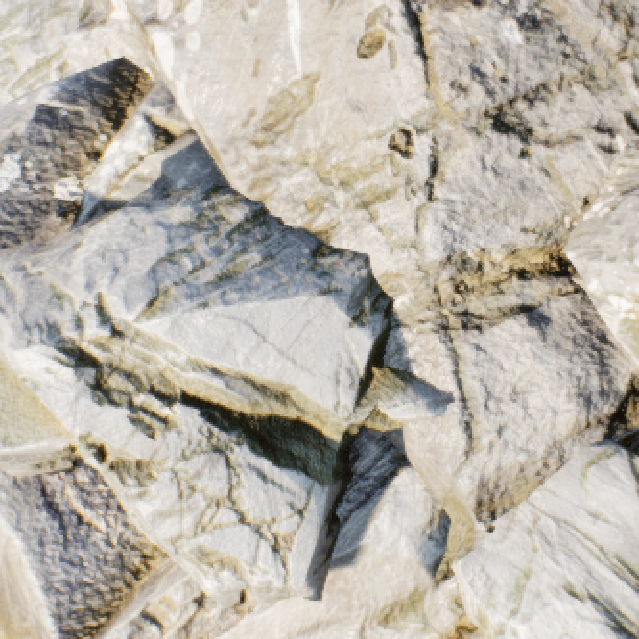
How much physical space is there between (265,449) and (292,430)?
0.46 meters

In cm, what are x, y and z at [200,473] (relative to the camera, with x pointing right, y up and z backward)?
(-152, -198, -887)

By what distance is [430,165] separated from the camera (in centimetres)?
823

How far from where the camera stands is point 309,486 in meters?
8.82

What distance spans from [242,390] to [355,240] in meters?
2.57

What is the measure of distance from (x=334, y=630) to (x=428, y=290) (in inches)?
201

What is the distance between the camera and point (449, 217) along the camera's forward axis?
8273mm

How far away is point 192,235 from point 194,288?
3.34 feet

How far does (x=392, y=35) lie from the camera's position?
8.10 meters

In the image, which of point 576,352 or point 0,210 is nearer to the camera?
point 576,352

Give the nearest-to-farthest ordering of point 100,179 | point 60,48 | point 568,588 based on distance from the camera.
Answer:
point 568,588 → point 100,179 → point 60,48

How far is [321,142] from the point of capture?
8.86 m

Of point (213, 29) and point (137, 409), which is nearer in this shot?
point (137, 409)

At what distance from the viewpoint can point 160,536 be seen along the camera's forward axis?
29.6ft

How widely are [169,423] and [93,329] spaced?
5.21ft

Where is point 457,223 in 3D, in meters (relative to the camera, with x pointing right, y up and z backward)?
(1.94, 1.35, -8.27)

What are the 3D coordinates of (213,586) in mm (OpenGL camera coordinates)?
(-1355, -3555, -9263)

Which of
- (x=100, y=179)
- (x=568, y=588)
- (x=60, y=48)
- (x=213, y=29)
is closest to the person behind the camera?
(x=568, y=588)

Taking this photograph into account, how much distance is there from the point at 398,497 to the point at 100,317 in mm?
4867

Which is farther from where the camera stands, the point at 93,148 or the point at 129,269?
the point at 93,148

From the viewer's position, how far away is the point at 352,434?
29.8 feet

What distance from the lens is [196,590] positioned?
32.6ft

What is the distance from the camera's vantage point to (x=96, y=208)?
10.3 metres
